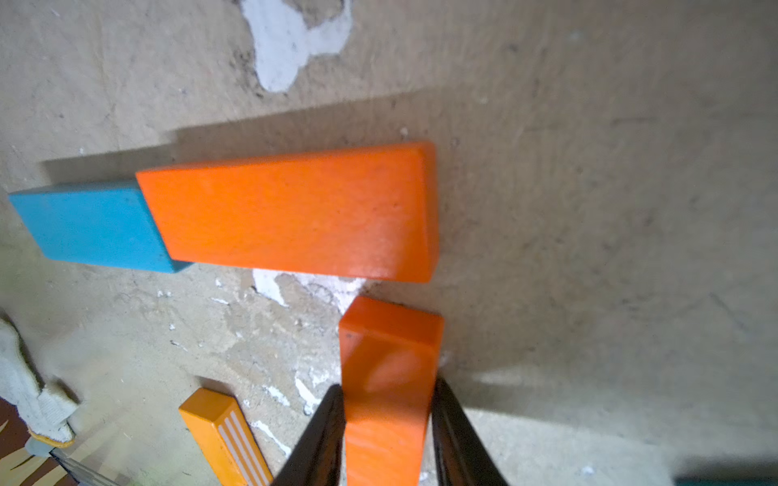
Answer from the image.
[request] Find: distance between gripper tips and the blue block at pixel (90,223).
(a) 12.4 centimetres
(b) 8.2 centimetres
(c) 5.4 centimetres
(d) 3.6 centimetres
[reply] a
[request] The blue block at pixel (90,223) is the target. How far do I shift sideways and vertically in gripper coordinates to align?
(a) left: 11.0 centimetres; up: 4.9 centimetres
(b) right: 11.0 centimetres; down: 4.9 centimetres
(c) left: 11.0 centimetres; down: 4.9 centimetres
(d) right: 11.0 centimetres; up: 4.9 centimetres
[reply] a
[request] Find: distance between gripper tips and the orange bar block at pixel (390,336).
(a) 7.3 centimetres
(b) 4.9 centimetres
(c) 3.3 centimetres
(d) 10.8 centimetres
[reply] c
